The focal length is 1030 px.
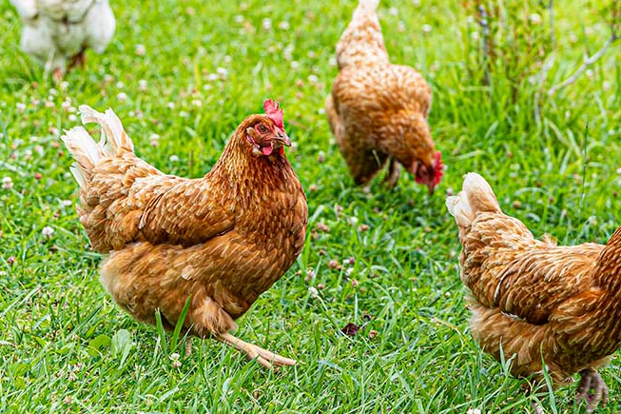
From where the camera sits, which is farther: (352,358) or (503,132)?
(503,132)

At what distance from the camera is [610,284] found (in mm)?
3243

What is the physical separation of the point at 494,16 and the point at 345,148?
3.82ft

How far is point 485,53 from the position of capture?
546 cm

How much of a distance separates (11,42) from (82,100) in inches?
36.5

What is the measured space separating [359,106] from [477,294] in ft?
4.68

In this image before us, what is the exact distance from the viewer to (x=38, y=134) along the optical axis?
203 inches

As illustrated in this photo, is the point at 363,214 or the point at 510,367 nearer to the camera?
the point at 510,367

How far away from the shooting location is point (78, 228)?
440 centimetres

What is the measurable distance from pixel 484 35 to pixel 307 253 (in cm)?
179

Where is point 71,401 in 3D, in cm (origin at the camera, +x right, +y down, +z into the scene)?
(-74, 60, 324)

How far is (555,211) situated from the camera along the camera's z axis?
480 centimetres

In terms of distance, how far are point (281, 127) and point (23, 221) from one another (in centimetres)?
151

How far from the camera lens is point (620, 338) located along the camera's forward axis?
3310 millimetres

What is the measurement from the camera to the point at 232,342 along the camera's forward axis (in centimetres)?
361

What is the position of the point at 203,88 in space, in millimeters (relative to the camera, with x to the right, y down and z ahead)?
(-581, -649, 5606)

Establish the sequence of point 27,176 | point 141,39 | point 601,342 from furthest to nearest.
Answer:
1. point 141,39
2. point 27,176
3. point 601,342

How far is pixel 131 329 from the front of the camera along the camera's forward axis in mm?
3774

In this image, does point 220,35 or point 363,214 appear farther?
point 220,35

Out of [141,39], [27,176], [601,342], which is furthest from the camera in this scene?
[141,39]

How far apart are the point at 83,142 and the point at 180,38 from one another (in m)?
2.78

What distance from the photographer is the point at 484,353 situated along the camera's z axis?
363 cm

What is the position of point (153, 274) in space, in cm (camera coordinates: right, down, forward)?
(-53, 23, 350)
